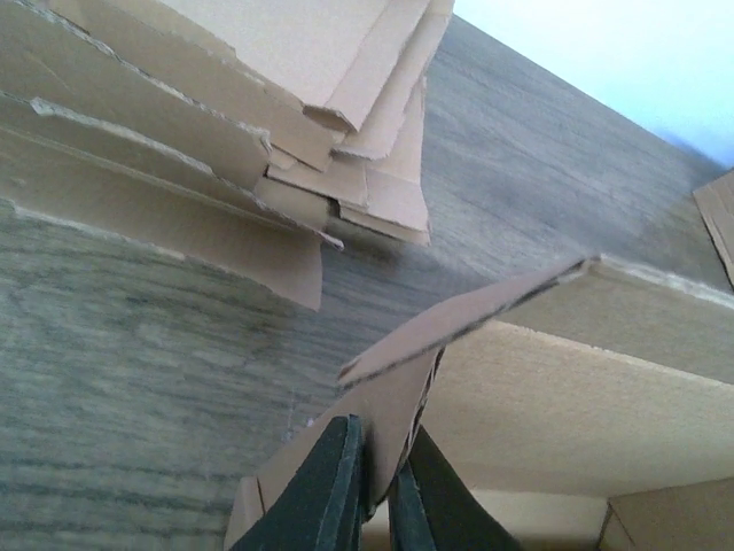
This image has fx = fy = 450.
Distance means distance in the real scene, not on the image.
Between pixel <681, 217> and pixel <401, 101>, the distance is thirty-eight centimetres.
Straight-line distance, pixel <530, 191> to pixel <697, 261>: twenty-three centimetres.
The depth at pixel <697, 261> is forty-six centimetres.
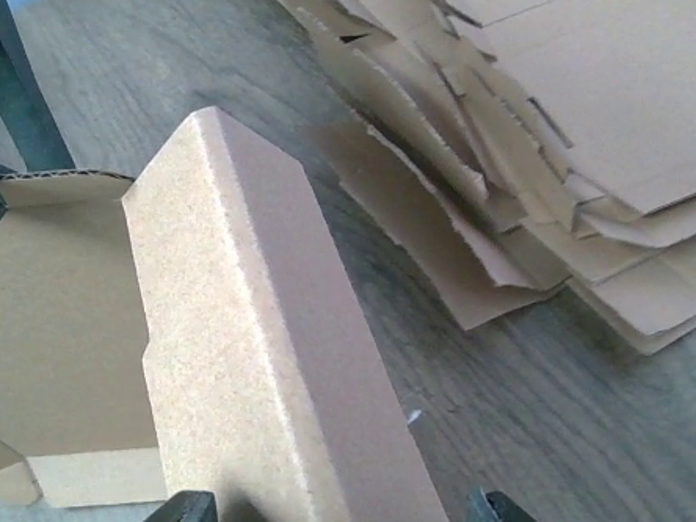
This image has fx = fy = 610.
Between pixel <632, 196> and pixel <25, 16>, the distance is fifty-two centimetres.
Straight-line distance, pixel <576, 105> to pixel <623, 276>: thirteen centimetres.
The depth at pixel <35, 265> is sixteen centimetres.
